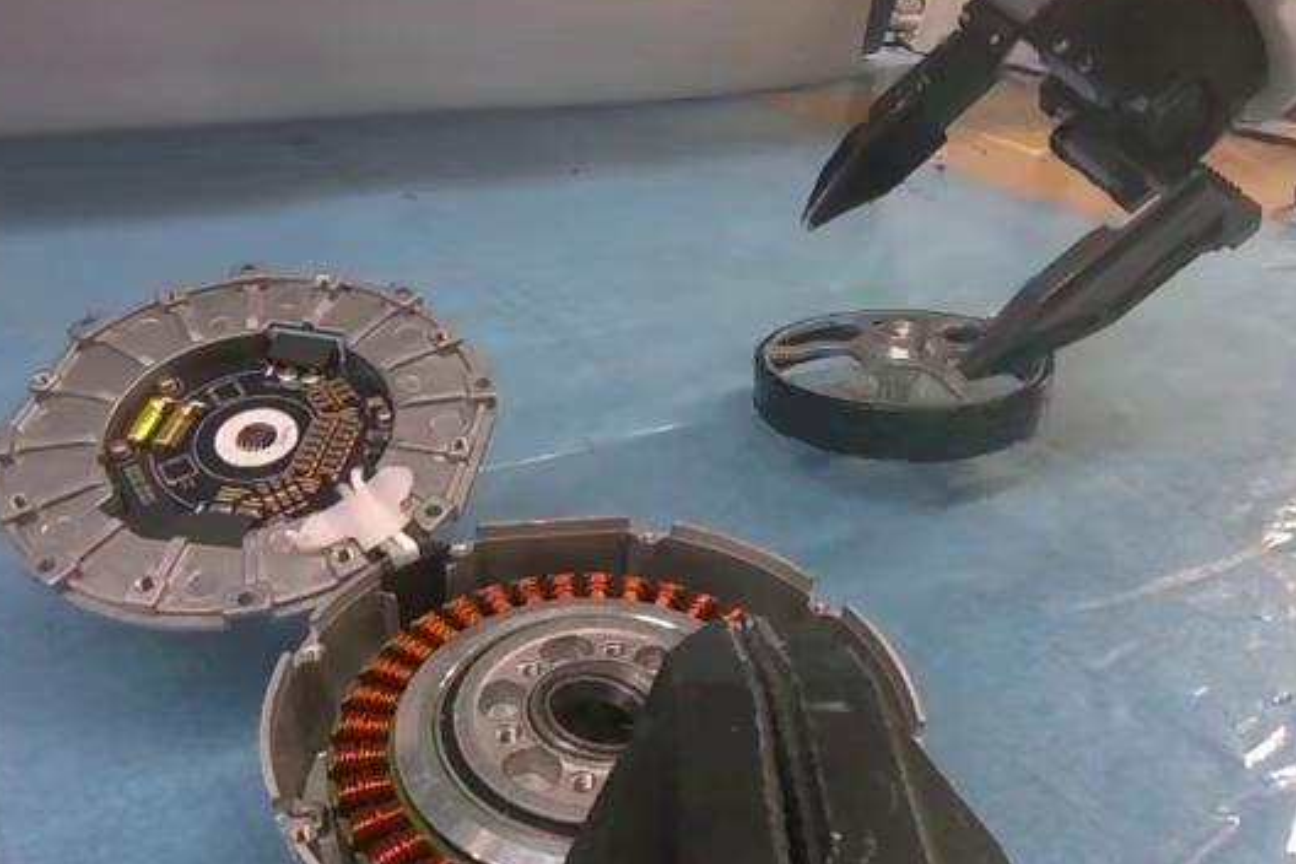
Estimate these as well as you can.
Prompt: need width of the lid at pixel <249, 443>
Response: 0.094m

